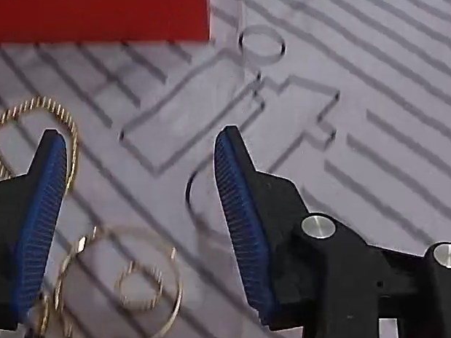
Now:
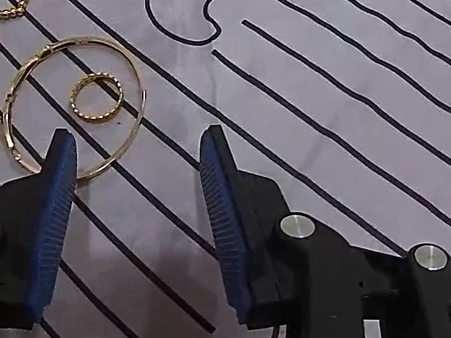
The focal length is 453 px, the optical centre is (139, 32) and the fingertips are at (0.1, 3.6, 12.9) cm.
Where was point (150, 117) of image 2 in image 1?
[187, 309]
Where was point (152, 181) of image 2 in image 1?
out of view
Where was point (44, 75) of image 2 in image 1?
[92, 260]
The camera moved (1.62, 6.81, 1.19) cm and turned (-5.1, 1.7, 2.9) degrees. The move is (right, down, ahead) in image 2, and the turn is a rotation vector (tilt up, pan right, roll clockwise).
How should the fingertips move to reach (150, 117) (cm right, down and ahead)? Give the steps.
In image 1: (187, 309)
Lens distortion: too large to triangulate
Depth by eye ≈ 16.0 cm
Right of the camera = (x - centre x) × depth / focal length = (150 - 139) × 16.0 / 453 = 0.4 cm
Down from the camera = (y - centre y) × depth / focal length = (117 - 32) × 16.0 / 453 = 3.0 cm
From the fingertips = (right, down, depth) - fingertips = (0.4, 3.0, 16.0) - (0.1, 3.6, 12.9) = (0.3, -0.6, 3.1) cm
Is that point where the fingertips would close? no
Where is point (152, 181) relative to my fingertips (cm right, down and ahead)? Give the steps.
In image 1: out of view, so can't triangulate
Depth by eye ≈ 14.6 cm
Right of the camera ≈ 0.4 cm
Down from the camera ≈ 5.0 cm
From the fingertips = (right, down, depth) - fingertips = (0.4, 5.0, 14.6) - (0.1, 3.6, 12.9) = (0.3, 1.4, 1.7) cm
Is that point where the fingertips would close? maybe
